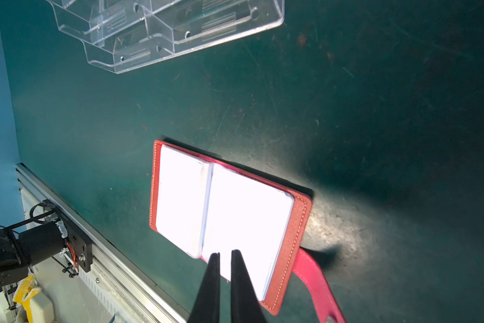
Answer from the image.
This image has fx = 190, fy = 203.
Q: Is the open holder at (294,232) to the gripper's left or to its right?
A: Right, no doubt.
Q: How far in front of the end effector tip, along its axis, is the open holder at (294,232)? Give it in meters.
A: 0.04 metres in the pointing direction.
